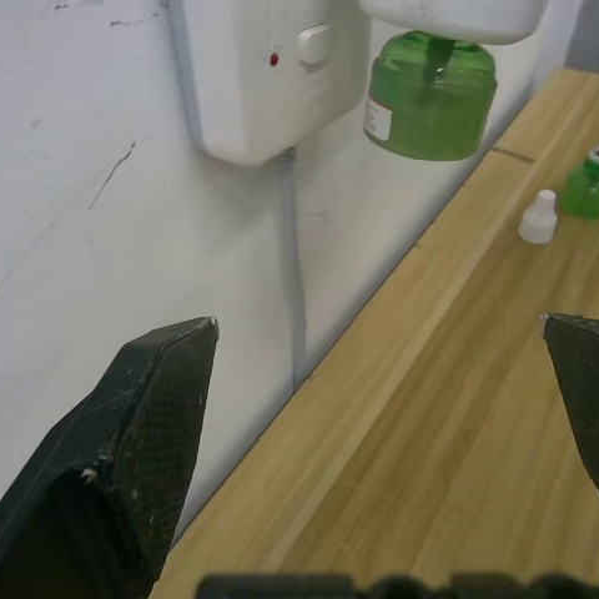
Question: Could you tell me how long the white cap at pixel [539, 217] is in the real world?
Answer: 1.8 inches.

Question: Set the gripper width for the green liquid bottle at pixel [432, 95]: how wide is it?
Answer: 1.7 inches.

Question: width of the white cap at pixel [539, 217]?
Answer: 1.1 inches.

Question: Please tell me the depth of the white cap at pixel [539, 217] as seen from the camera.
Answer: 15.9 inches.

